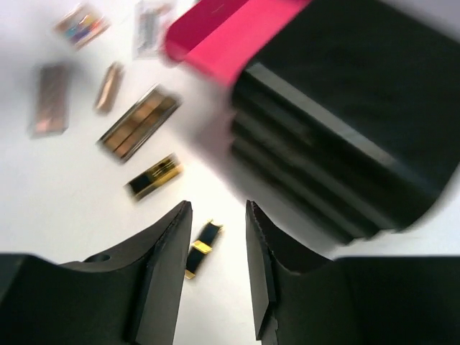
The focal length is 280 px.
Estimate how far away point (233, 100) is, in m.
0.262
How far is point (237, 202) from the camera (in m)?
0.388
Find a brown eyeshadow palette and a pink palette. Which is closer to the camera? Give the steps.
Brown eyeshadow palette: pixel (144, 118), depth: about 42.7 cm
Pink palette: pixel (216, 37), depth: about 32.7 cm
Compare the depths: 32.7 < 42.7
Closer to the camera: pink palette
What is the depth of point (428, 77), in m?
0.234
